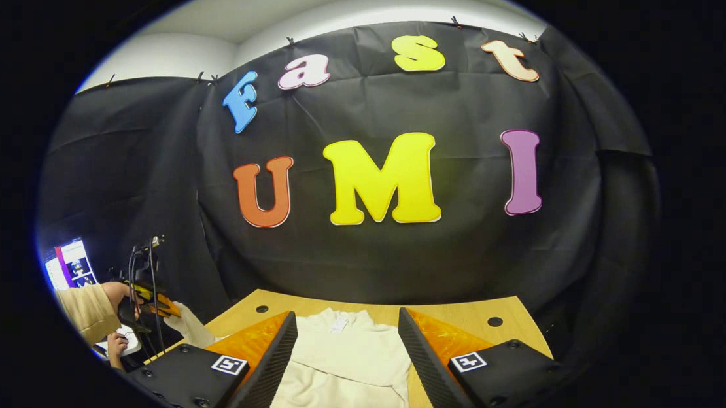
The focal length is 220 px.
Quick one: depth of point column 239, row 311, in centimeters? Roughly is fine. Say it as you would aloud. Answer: Sixty-five centimetres
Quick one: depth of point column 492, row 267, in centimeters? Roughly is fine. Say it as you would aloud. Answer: Sixty-two centimetres
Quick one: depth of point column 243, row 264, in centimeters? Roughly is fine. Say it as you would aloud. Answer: Eighty-five centimetres
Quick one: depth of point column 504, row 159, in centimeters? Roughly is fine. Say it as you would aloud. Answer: Fifty-five centimetres
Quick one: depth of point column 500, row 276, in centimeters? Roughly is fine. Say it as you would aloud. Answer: Sixty-one centimetres
